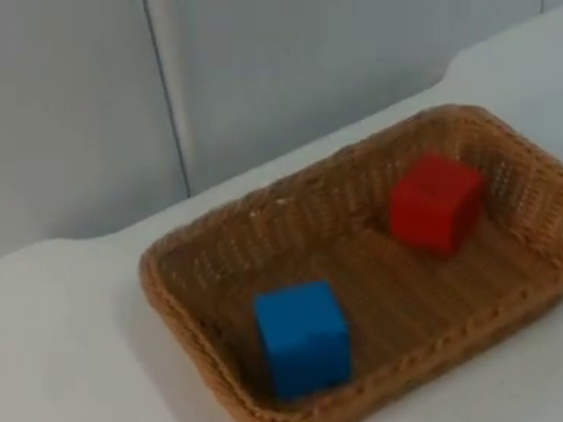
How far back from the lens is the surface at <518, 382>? Relative to the camera, the surface at <518, 382> sits at a depth of 59 cm.
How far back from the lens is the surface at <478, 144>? Relative to the camera, the surface at <478, 144> sits at a depth of 69 cm.
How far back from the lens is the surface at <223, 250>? Relative to the camera, the surface at <223, 250> sits at a depth of 65 cm.
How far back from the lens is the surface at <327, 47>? Relative to the camera, the surface at <327, 47> sits at a depth of 79 cm.
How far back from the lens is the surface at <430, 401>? Relative to the camera, the surface at <430, 401> sits at a depth of 58 cm.
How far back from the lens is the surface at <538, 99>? Relative to the camera, the surface at <538, 99> sits at a depth of 81 cm.
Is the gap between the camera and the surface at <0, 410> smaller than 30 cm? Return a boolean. false
